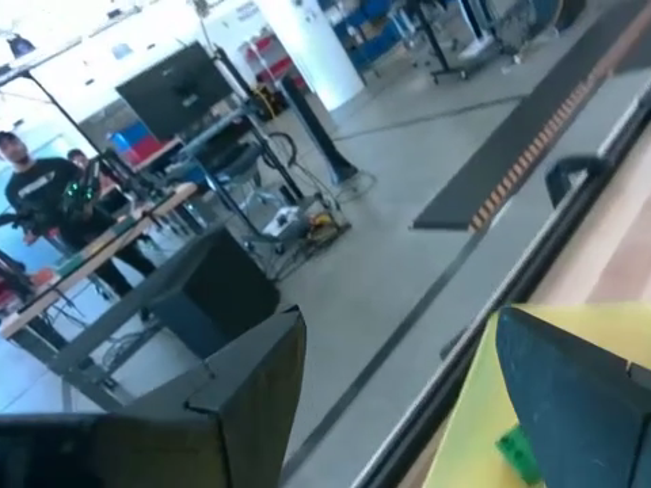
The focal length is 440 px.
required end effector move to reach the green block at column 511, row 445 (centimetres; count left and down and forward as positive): [-10, 18, 15]
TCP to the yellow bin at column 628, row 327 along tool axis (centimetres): 17
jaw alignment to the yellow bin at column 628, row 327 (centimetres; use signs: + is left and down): [-17, 10]
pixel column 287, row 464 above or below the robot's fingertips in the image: below
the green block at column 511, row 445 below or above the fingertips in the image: below
